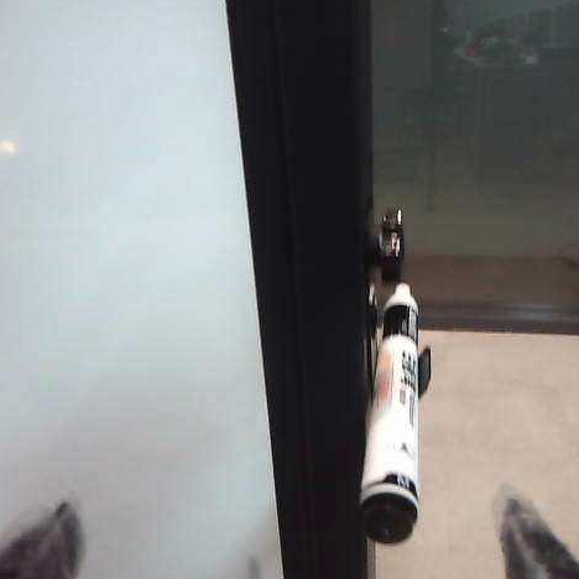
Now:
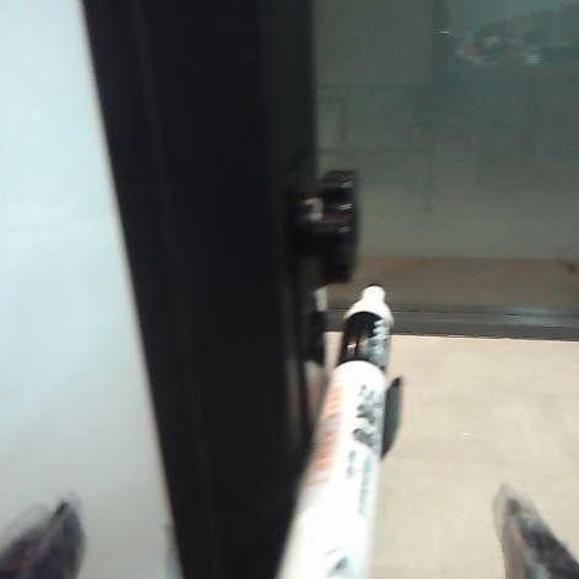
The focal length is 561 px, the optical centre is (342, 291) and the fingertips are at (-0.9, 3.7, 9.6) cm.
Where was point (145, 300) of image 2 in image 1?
[269, 297]
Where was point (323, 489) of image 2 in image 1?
[387, 411]
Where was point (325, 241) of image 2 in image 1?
[386, 261]
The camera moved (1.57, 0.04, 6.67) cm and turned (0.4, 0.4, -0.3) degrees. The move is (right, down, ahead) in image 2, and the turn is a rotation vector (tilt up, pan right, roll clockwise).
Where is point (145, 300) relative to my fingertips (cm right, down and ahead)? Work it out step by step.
Same point in image 1: (269, 297)
Lens distortion: small
Without the rotation = (269, 297) rotated by (-0.4, -0.4, 0.3) degrees = (265, 301)
Parallax in x = 265 - 145 = 120 px
Pixels from centre = 265 - 342 = -77 px
Depth = (focal length * move right - pixels from centre * move ahead) / parallax = (561 * 1.57 - (-77) * 6.67) / 120 = (880.77 - (-513.59)) / 120 = 1394.36 / 120 = 11.6 cm
Right of the camera = (x - centre x) * depth / focal length = (145 - 342) * 11.6 / 561 = -4.1 cm
Down from the camera = (y - centre y) * depth / focal length = (300 - 291) * 11.6 / 561 = 0.2 cm
From the fingertips = (right, down, depth) - fingertips = (-4.1, 0.2, 11.6) - (-0.9, 3.7, 9.6) = (-3.2, -3.5, 2.0) cm
Would the fingertips close on that exact spot? no
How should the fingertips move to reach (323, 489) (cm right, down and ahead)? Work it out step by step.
Same point in image 1: (387, 411)
Lens distortion: small
Without the rotation = (387, 411) rotated by (-0.4, -0.4, 0.3) degrees = (382, 415)
Parallax in y = 415 - 489 = -74 px
Pixels from centre = 415 - 291 = 124 px
Depth = (focal length * move down - pixels from centre * move ahead) / parallax = (561 * 0.04 - 124 * 6.67) / (-74) = (22.44 - 827.08) / (-74) = -804.64 / (-74) = 10.9 cm
Right of the camera = (x - centre x) * depth / focal length = (323 - 342) * 10.9 / 561 = -0.4 cm
Down from the camera = (y - centre y) * depth / focal length = (489 - 291) * 10.9 / 561 = 3.8 cm
From the fingertips = (right, down, depth) - fingertips = (-0.4, 3.8, 10.9) - (-0.9, 3.7, 9.6) = (0.5, 0.1, 1.3) cm
Would the fingertips close on that exact spot? maybe
